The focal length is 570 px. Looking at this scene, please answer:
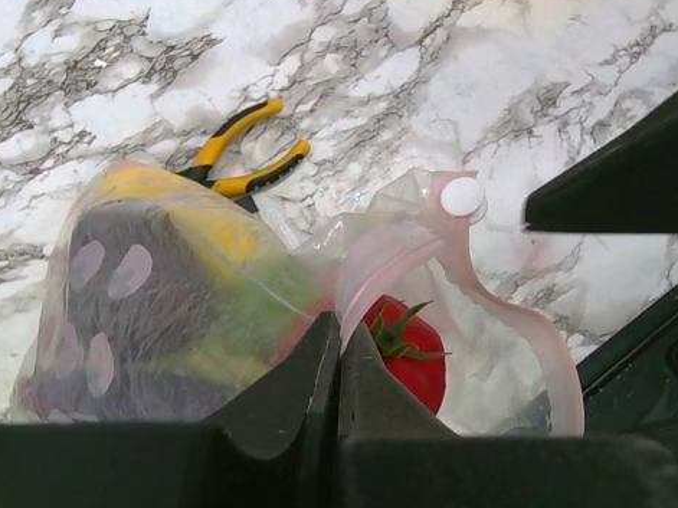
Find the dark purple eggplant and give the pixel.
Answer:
[157, 300]

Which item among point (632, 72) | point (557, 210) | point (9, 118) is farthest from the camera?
point (632, 72)

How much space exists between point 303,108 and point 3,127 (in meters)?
0.214

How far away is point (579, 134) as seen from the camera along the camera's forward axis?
19.66 inches

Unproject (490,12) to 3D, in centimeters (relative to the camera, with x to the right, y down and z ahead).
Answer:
(13.6, -21.7, 50.1)

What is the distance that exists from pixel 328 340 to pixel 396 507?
0.298 ft

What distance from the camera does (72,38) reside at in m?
0.426

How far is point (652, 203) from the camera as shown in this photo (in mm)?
174

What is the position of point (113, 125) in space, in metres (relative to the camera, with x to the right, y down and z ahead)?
(-0.165, -0.094, 0.421)

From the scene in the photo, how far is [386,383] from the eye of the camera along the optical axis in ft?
0.314

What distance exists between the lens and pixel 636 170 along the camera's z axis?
16.7 cm

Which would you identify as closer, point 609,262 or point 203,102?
point 203,102

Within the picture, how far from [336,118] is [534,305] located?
225mm

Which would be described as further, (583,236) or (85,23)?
(583,236)

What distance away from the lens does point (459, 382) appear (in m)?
0.441

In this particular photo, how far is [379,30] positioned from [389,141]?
98 millimetres

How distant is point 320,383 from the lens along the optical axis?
9.6cm

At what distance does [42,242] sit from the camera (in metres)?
0.398
